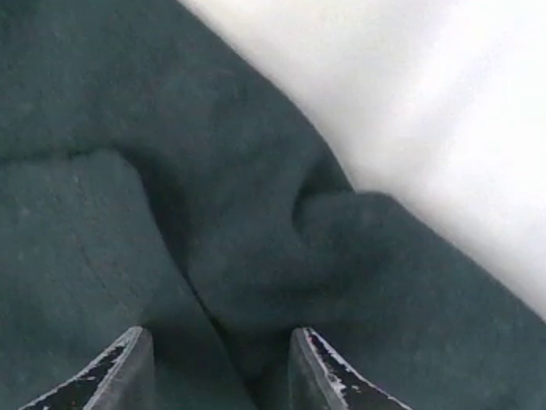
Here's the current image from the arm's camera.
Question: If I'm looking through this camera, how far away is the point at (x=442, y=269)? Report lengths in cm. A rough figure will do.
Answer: ~16 centimetres

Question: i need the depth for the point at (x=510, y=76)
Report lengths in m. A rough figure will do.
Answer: ~0.16 metres

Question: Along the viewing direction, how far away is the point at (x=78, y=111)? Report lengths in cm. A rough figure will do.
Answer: ~14 centimetres

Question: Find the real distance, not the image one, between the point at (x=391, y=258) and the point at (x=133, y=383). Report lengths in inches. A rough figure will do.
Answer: ~3 inches

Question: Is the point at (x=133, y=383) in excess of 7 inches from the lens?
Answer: no

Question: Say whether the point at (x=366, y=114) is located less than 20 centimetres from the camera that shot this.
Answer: yes

